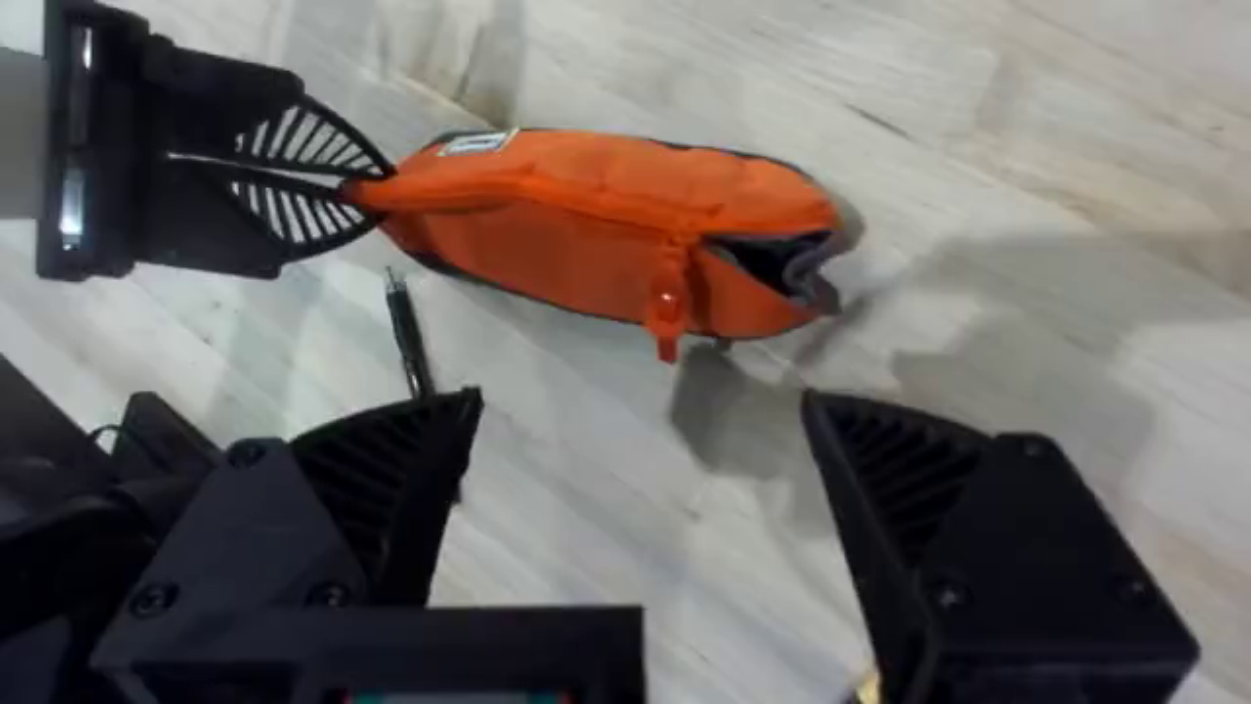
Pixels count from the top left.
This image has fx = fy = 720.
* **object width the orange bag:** 8.1 cm
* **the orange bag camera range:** 27.1 cm
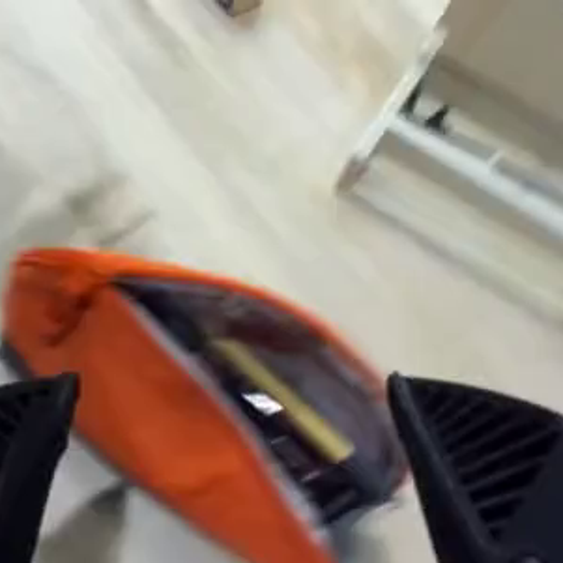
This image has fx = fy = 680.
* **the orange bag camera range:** 31.1 cm
